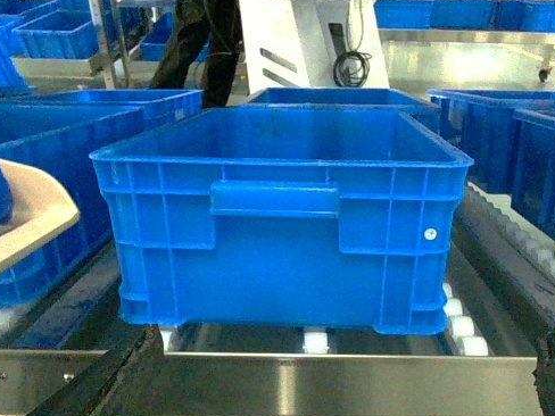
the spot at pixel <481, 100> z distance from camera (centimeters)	85.1
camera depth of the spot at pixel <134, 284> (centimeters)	43.0
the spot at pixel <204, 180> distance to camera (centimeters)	38.6
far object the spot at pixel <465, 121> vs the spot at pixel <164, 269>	spot at pixel <465, 121>
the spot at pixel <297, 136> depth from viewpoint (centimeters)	80.3
